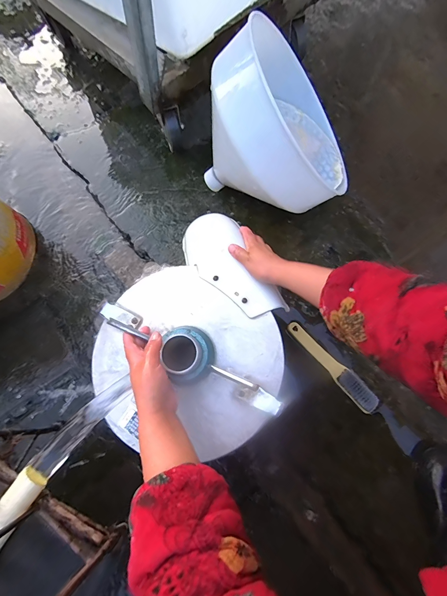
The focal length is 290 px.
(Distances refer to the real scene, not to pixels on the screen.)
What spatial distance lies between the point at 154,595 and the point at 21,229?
734mm

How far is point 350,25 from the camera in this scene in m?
0.817

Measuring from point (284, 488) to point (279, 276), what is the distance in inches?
16.11

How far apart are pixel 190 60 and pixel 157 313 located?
0.555 meters

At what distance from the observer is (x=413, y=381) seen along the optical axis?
313 mm

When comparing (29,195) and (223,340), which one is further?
(29,195)

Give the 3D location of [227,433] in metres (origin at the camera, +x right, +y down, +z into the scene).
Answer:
(0.007, 0.213, 0.452)

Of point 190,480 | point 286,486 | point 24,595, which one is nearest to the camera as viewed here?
point 190,480

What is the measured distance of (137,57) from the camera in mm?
536

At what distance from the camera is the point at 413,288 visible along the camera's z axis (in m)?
0.328

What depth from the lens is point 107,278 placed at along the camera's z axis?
0.687 meters

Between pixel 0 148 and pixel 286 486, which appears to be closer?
pixel 286 486

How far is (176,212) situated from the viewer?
714 mm

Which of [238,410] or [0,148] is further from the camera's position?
[0,148]

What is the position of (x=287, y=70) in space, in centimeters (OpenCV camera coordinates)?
(13.9, -48.9, 61.8)

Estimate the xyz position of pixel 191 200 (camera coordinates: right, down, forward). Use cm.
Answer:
(-8.2, -24.5, 72.5)

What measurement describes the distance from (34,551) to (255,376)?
347 millimetres

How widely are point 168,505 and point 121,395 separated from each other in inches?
6.52

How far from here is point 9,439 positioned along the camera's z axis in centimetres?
44.1

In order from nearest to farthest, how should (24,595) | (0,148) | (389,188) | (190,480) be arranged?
(190,480) → (24,595) → (389,188) → (0,148)

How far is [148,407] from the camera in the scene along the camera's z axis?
1.194 feet

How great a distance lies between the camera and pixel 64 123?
817 millimetres

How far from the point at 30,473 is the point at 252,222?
0.608 m
